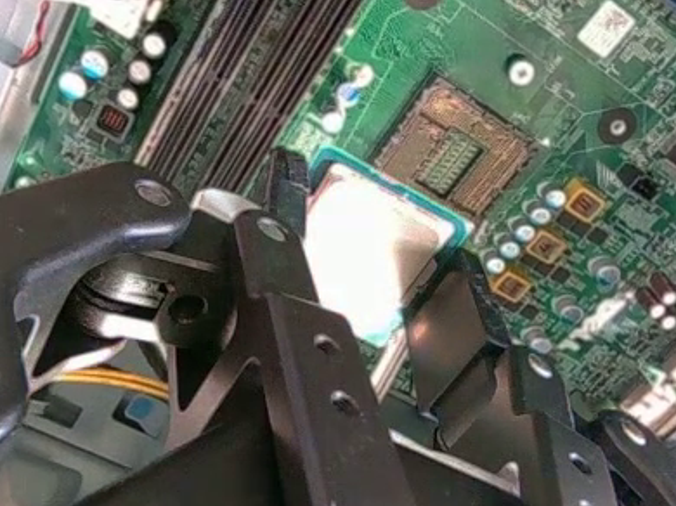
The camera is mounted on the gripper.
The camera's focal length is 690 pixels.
**Which one is less deep in the scene, the green motherboard located at column 631, row 78 or the cpu located at column 377, row 243? Answer in a sentence.**
Depth-wise, of the green motherboard located at column 631, row 78 and the cpu located at column 377, row 243, the nearer is the cpu.

**Does the open socket located at column 458, row 146 lie farther from the camera than point column 184, row 276? Reply YES or NO.**
YES

**Which is the closer of the two, point column 299, row 402 or point column 477, row 7? Answer in a sentence.**
Of point column 299, row 402 and point column 477, row 7, the lower depth value goes to point column 299, row 402.

**point column 668, row 246 further from lens than point column 337, row 383
Reply YES or NO.**
YES

